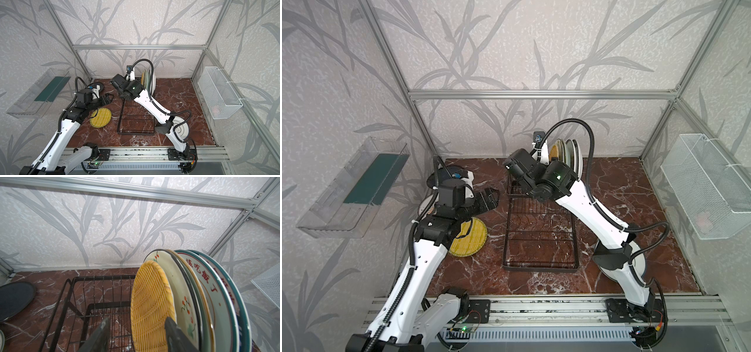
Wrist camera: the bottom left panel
Along the hand's own axes, what displacement gets it to the cream floral plate @ x=178, y=285, in millimetres? No need to be exact. 52 mm to the right, 10 mm up and 38 mm forward
How far should the hand move laterally to line up with the orange woven-look round plate @ x=151, y=298, in millimetres? No need to be exact. 26 mm to the right
40 mm forward along the gripper axis — would that still leave it short of the orange woven-look round plate @ x=151, y=298? yes
